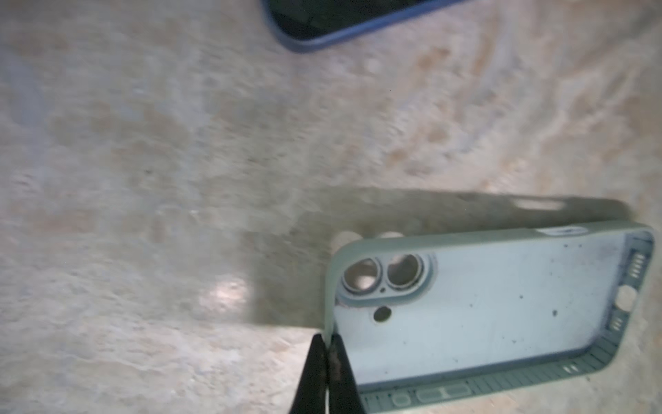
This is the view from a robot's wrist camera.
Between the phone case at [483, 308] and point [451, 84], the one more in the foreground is point [451, 84].
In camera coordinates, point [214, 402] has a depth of 10.8 cm.
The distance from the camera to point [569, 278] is 11.7 cm.
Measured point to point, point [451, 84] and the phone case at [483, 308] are 10.0 cm apart.
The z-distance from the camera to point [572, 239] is 10.6 cm.
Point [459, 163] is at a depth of 9.4 cm.
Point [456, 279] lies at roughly 10.8 cm from the camera.
